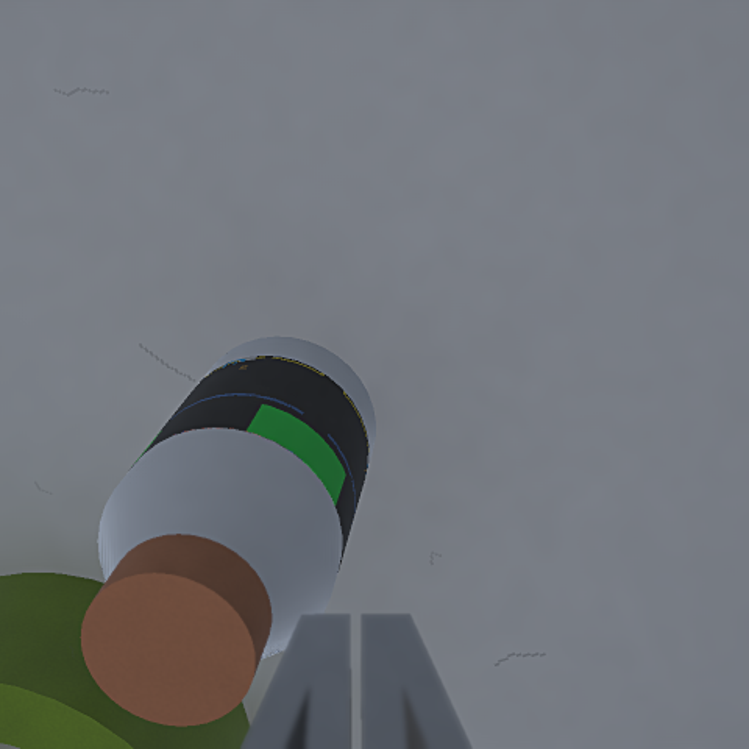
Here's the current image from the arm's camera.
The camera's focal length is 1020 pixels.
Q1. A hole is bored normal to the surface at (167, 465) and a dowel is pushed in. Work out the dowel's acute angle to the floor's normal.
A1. 62°.

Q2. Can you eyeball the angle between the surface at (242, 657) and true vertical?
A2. 90°.

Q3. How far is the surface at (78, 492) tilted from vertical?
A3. 90°.

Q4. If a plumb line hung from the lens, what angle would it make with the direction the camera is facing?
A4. 21°.

